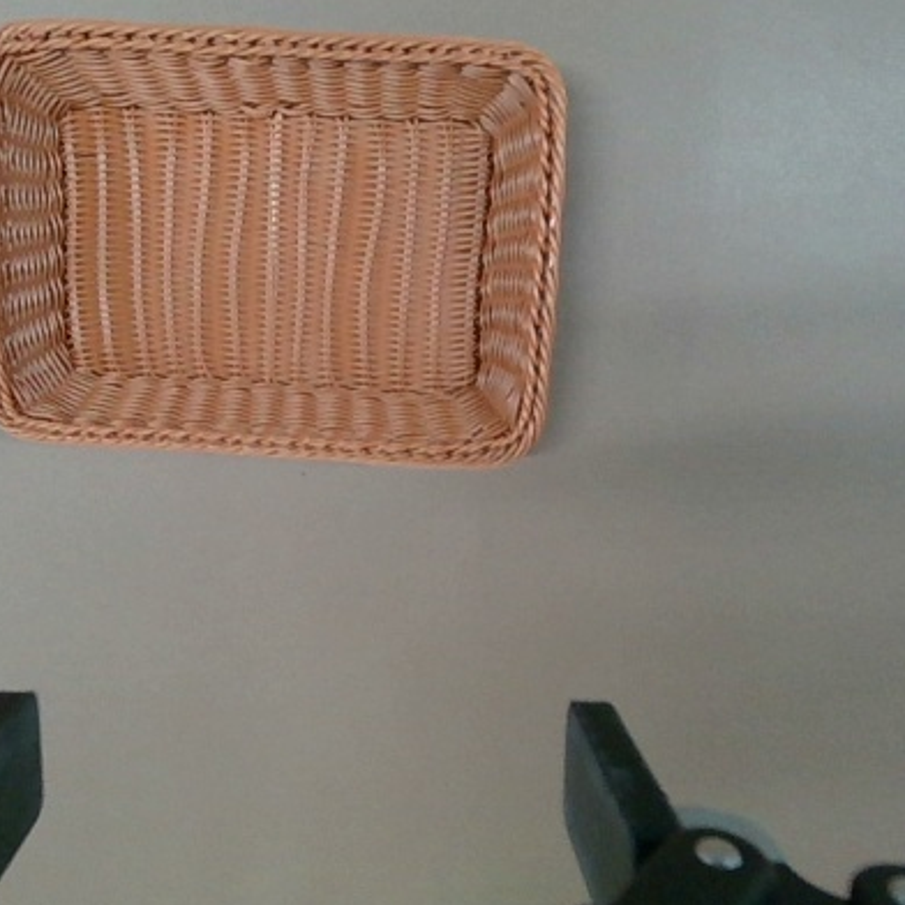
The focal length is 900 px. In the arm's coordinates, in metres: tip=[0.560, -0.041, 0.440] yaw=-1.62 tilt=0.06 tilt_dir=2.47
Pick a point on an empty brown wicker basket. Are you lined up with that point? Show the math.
Empty brown wicker basket: pixel (275, 42)
Where the gripper would land: (368, 417)
Gap right in the picture ~ -0.048 m
Gap up in the picture ~ 0.226 m
Picture right, in the arm's axes = (cos(yaw), sin(yaw)) = (cos(-1.62), sin(-1.62)) = (-0.049, -0.999)
Picture up, in the arm's axes = (-sin(yaw), cos(yaw)) = (0.999, -0.049)
Move = gap right * picture right + gap up * picture up = -0.048 * (-0.049, -0.999) + 0.226 * (0.999, -0.049) = (0.228, 0.037) m
New position = tip + move = (0.560, -0.041) + (0.228, 0.037) = (0.788, -0.004) m
Distance to move = sqrt(0.228**2 + 0.037**2) = 0.231 m
Lined up (within 0.02 m)? 0.231 >= 0.02, so no
